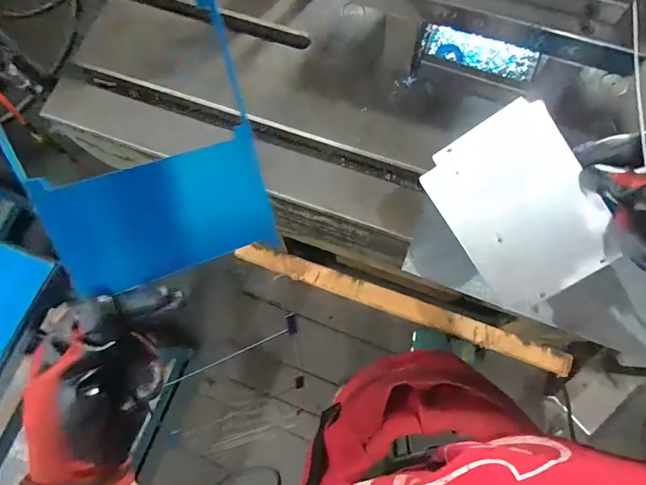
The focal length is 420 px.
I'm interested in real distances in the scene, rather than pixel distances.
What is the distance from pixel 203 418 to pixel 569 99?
119.2cm

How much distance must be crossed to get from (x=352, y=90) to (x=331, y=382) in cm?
93.6

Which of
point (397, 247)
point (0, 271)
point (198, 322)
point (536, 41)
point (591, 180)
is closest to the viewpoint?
point (591, 180)

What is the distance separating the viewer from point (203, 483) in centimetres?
117.3

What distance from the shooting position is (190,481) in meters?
1.166

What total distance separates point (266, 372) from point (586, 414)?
97.6 cm

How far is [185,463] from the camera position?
117.4 centimetres

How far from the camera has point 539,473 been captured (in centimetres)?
20.3

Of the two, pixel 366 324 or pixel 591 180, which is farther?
pixel 366 324

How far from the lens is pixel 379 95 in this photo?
22.23 inches

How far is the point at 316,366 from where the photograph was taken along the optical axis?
1.262 metres

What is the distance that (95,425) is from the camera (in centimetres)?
27.6

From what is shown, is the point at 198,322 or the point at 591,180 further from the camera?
the point at 198,322

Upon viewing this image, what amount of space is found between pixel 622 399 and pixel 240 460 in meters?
1.151

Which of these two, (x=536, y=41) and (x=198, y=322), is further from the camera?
(x=198, y=322)

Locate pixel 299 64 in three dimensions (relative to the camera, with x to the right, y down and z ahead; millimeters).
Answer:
(-31, -238, 559)

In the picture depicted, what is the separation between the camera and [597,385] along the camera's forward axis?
1.208m

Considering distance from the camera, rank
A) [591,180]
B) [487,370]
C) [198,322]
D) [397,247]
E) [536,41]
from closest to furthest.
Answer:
[591,180]
[536,41]
[397,247]
[487,370]
[198,322]

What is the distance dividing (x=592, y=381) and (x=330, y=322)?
0.818 meters

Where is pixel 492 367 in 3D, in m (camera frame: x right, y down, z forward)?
(0.502, 0.370, 1.199)

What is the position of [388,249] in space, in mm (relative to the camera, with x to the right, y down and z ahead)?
(90, 10, 558)

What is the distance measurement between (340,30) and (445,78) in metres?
0.154

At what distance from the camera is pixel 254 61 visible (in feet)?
1.945
